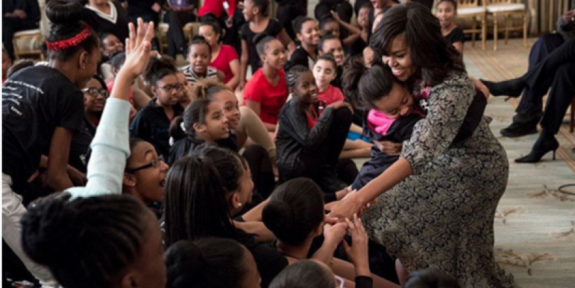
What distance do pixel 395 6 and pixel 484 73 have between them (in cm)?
565

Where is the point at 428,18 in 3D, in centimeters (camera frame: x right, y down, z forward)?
(45, -39, 261)

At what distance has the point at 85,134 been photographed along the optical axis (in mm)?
3350

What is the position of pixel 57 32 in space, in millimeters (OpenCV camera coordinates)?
(-756, -366, 2717)

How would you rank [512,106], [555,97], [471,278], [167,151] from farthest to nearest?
[512,106] > [555,97] > [167,151] > [471,278]

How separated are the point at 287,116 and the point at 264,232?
66.2 inches

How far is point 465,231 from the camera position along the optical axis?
117 inches

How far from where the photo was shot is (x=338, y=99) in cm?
524

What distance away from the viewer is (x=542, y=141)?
16.8ft

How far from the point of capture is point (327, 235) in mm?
2637

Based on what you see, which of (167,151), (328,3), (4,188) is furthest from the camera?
(328,3)

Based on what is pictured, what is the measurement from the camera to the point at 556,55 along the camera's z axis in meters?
5.28

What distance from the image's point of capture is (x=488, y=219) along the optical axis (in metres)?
3.00

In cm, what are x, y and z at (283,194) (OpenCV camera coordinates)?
(-1, 16, 261)

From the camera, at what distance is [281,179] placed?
4.51m

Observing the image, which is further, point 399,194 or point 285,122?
point 285,122

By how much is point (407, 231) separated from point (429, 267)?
153 mm

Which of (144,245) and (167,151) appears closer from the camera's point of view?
(144,245)

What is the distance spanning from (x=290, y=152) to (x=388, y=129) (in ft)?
4.55

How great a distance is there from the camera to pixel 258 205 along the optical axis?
127 inches

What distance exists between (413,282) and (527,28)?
29.7ft

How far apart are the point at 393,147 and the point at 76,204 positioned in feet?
6.06

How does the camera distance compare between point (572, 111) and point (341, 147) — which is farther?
point (572, 111)
